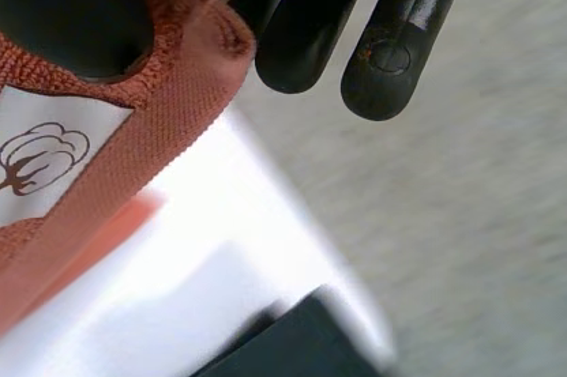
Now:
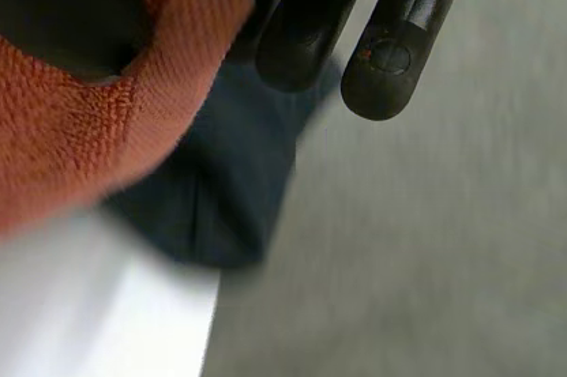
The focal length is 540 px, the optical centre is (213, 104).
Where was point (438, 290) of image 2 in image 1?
out of view
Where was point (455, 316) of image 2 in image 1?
out of view
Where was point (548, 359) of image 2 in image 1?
out of view
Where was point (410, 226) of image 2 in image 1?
out of view
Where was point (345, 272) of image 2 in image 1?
out of view
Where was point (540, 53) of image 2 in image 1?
out of view
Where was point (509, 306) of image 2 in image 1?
out of view
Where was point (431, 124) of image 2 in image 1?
out of view
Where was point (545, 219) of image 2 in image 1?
out of view
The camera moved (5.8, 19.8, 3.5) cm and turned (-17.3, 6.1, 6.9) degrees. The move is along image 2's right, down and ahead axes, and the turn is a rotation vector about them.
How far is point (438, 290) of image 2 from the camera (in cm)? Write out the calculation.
In image 1: out of view, so can't triangulate
Depth ≈ 90.1 cm
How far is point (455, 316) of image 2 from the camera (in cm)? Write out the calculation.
In image 1: out of view, so can't triangulate
Depth ≈ 92.5 cm
